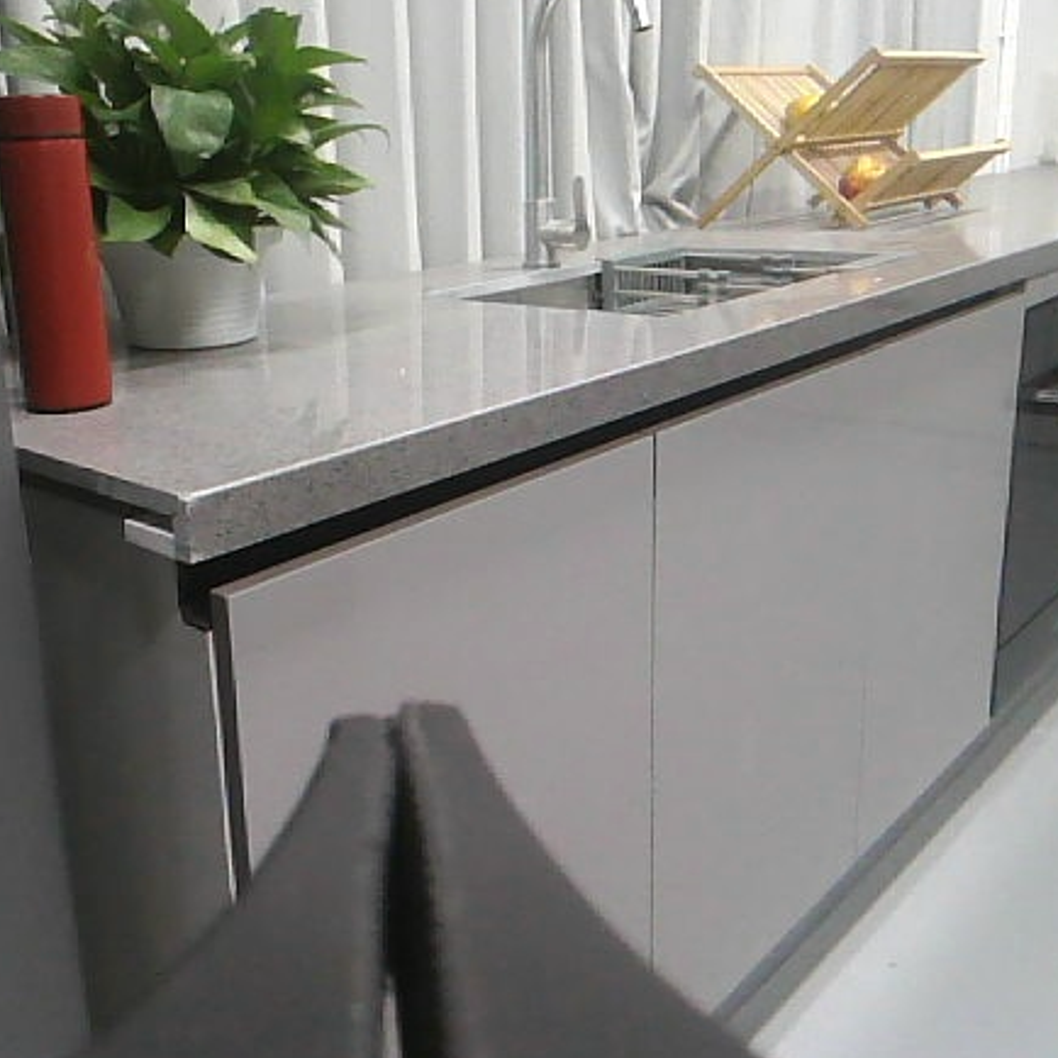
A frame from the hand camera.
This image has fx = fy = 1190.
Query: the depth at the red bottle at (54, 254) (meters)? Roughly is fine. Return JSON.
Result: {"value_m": 0.84}
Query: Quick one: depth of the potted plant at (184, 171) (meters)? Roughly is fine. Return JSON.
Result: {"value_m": 0.99}
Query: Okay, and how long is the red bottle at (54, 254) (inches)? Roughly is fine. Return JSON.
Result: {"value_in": 9}
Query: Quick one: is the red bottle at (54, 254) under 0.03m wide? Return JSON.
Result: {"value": false}
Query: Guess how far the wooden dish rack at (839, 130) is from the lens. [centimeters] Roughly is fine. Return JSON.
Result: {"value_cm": 207}
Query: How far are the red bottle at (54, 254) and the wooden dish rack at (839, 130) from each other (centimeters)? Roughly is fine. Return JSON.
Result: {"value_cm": 165}
